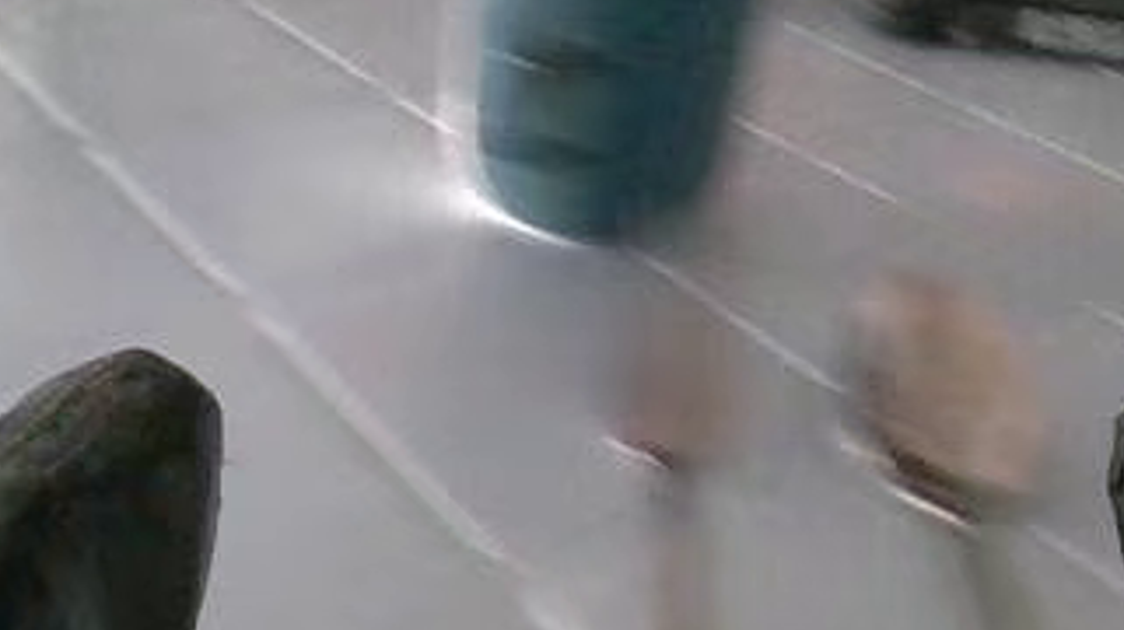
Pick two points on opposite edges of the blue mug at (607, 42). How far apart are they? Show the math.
Actual span: about 6.4 cm
Edges: (480, 22), (736, 64)
Span in pixels = sqrt((736 - 480)^2 + (64 - 22)^2) = 259 px
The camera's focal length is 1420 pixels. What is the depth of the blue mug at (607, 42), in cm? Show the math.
Depth = focal length * actual span / span in pixels = 1420 * 6.4 / 259 = 35.1 cm
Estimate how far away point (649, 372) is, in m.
0.320
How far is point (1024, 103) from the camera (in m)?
0.560
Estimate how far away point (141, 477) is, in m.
0.085
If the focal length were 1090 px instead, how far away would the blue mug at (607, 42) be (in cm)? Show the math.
Depth = focal length * actual span / span in pixels = 1090 * 6.4 / 259 = 26.9 cm
